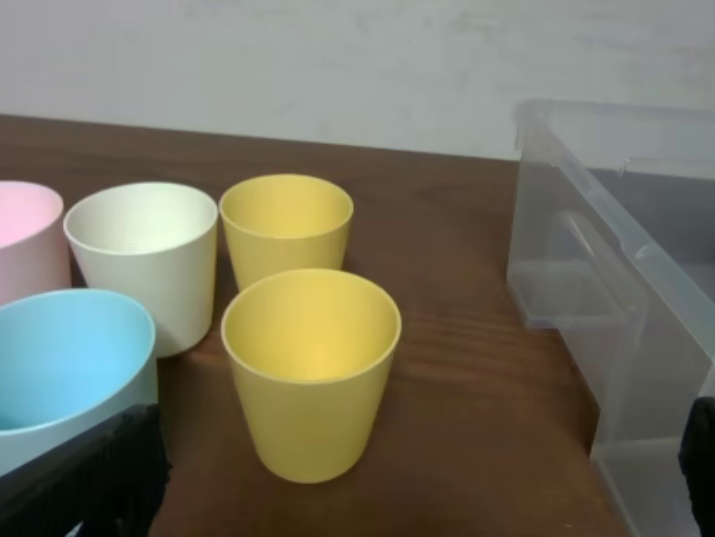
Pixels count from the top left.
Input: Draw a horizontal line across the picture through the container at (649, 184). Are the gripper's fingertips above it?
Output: No.
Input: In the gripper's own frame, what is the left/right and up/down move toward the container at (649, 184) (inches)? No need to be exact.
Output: Shift 7 inches to the right and 3 inches down.
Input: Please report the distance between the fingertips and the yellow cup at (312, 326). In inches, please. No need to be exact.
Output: Around 7 inches to the yellow cup at (312, 326).
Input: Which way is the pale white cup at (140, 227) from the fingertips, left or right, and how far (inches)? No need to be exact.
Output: Something like 6 inches to the left.
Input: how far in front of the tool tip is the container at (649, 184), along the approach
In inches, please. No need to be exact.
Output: Approximately 12 inches.
